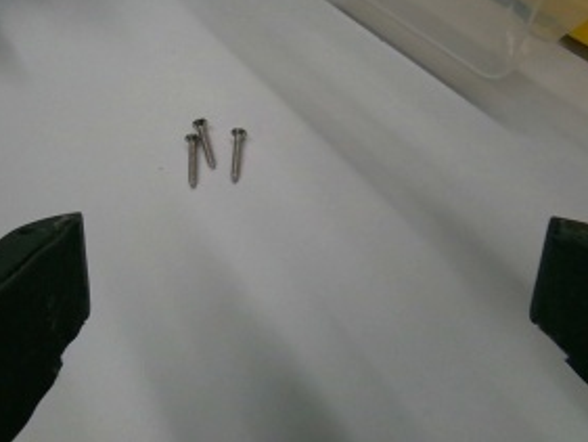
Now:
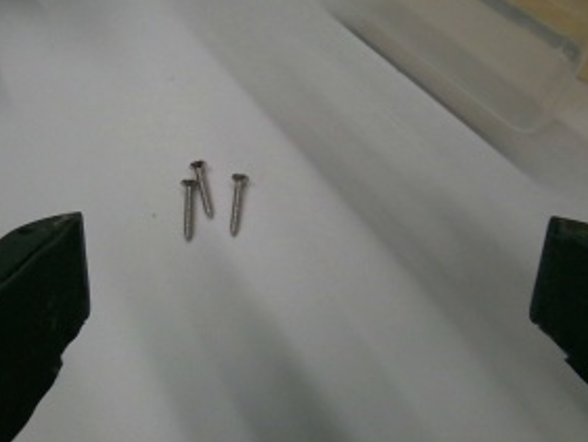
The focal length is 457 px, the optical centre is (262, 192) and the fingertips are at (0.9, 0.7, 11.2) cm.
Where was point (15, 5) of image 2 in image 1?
out of view
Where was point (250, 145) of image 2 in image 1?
[247, 105]
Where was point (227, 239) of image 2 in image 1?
[228, 186]
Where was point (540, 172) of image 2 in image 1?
[513, 121]
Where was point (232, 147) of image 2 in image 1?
[231, 107]
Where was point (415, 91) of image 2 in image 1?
[397, 56]
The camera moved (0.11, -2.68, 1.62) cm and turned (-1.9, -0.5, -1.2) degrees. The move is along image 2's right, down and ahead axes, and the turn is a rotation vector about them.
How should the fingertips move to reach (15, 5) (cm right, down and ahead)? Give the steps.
In image 1: out of view, so can't triangulate
Estimated depth: about 25.3 cm
Right of the camera: about -13.8 cm
Down from the camera: about -10.5 cm
From the fingertips = (right, down, depth) - fingertips = (-13.8, -10.5, 25.3) - (0.9, 0.7, 11.2) = (-14.7, -11.2, 14.1) cm
Between the fingers? no
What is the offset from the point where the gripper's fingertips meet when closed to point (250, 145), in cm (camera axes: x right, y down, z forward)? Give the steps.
In image 1: (247, 105)
Lens distortion: small
Corrected for the turn = (247, 105) rotated by (1.9, 0.5, 1.2) degrees = (253, 89)
Parallax in y = 89 - 145 = -56 px
Pixels from centre = 89 - 192 = -103 px
Depth = (focal length * move down - pixels from centre * move ahead) / parallax = (457 * (-2.68) - (-103) * 1.62) / (-56) = (-1224.76 - (-166.86)) / (-56) = -1057.9 / (-56) = 18.9 cm
Right of the camera = (x - centre x) * depth / focal length = (250 - 262) * 18.9 / 457 = -0.5 cm
Down from the camera = (y - centre y) * depth / focal length = (145 - 192) * 18.9 / 457 = -1.9 cm
From the fingertips = (right, down, depth) - fingertips = (-0.5, -1.9, 18.9) - (0.9, 0.7, 11.2) = (-1.4, -2.6, 7.7) cm
Between the fingers? no
